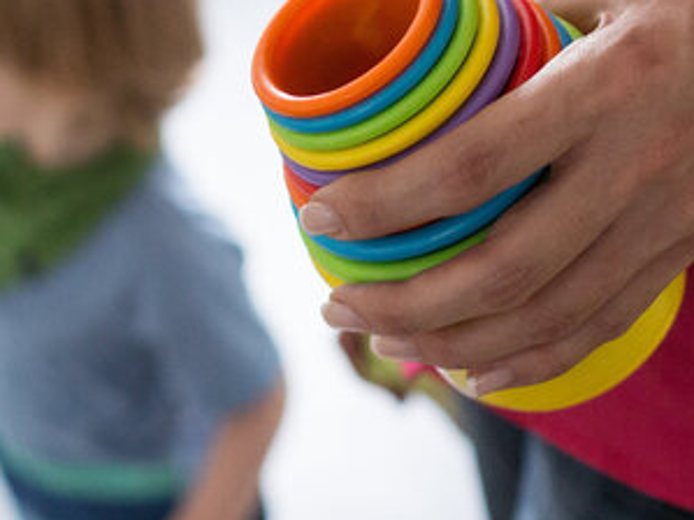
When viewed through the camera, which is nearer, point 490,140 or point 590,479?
point 490,140

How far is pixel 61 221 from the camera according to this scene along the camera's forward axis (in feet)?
3.64

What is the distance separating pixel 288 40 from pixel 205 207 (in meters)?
0.65

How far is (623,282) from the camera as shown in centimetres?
48

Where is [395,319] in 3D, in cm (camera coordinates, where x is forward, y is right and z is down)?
(48, 2, 2)

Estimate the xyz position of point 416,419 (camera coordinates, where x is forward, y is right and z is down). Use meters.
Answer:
(1.97, 0.10, 0.24)

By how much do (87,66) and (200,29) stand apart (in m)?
0.12

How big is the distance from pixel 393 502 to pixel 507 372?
1.36 metres

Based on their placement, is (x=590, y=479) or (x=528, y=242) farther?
(x=590, y=479)

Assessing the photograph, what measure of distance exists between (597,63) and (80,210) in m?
0.73

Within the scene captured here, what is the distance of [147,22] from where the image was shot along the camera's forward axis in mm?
1118

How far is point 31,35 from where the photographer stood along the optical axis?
1091mm

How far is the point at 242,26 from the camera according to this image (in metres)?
2.82

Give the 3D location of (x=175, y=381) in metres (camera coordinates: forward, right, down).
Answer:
(1.12, -0.14, 0.10)

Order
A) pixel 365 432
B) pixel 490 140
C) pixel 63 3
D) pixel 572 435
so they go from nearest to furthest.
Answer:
pixel 490 140
pixel 572 435
pixel 63 3
pixel 365 432

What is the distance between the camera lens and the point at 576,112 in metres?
0.44

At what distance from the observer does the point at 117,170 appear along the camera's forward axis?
1114mm

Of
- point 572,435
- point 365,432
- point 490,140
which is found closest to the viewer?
point 490,140

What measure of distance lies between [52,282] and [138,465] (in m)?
0.20

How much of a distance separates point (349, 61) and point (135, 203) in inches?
24.1

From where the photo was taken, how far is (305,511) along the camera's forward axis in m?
1.83

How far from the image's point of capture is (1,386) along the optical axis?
47.7 inches

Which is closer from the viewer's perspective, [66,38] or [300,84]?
[300,84]
